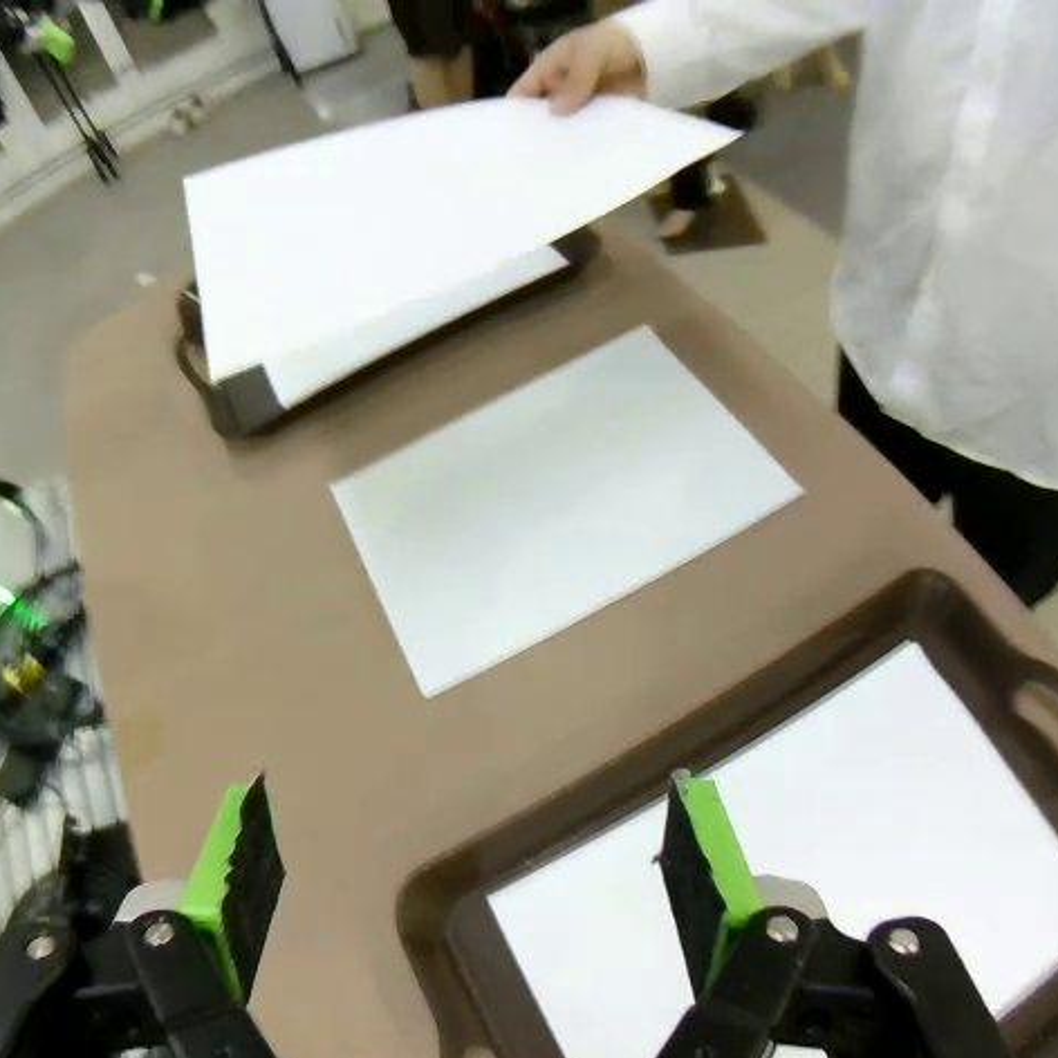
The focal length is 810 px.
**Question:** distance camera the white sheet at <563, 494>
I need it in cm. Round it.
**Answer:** Approx. 58 cm

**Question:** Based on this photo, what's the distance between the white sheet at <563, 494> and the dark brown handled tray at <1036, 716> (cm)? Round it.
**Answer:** Approx. 36 cm

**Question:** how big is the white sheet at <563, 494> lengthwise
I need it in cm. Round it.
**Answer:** Approx. 29 cm

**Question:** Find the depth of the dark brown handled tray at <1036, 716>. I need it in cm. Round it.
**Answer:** Approx. 39 cm

